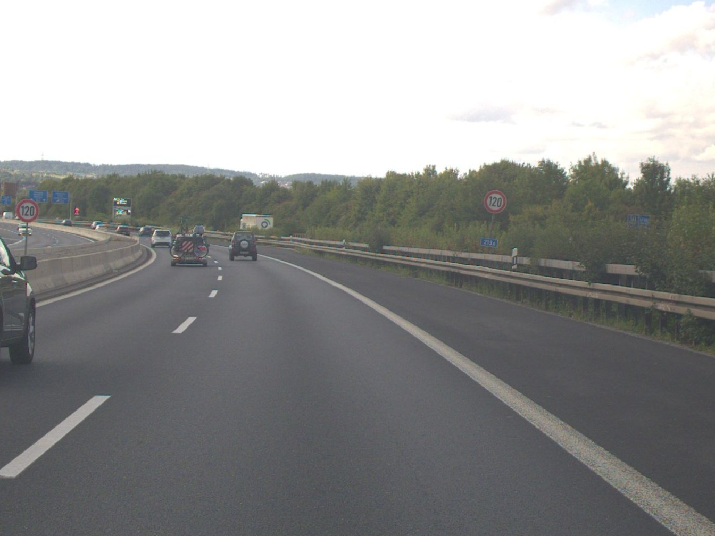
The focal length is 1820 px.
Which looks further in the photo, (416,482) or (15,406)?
(15,406)

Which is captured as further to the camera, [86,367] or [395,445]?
[86,367]

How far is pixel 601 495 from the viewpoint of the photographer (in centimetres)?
1109

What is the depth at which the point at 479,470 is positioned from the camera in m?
12.2

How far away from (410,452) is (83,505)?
11.5ft

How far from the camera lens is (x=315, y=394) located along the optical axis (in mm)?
17930

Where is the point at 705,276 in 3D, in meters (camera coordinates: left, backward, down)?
(-5.49, -28.90, 0.13)

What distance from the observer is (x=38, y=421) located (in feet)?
49.5

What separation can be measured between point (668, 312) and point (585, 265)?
10659mm

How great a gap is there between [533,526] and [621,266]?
90.9 feet

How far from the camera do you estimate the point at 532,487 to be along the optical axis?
11.3 metres

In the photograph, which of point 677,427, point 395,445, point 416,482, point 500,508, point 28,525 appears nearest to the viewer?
point 28,525

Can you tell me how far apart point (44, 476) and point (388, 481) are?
2201 mm

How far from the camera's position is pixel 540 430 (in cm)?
1456

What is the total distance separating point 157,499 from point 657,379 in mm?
10799

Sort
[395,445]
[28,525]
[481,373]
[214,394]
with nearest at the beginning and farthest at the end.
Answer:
[28,525], [395,445], [214,394], [481,373]

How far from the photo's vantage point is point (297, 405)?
16.9 m

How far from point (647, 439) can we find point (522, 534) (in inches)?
185

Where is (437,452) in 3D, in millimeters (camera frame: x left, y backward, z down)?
(-573, -13189, 1329)

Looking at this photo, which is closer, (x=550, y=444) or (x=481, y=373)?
(x=550, y=444)

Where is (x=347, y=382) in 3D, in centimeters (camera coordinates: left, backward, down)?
(11, -1964, 122)

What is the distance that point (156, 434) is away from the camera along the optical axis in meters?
14.2

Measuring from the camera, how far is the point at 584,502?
10797mm
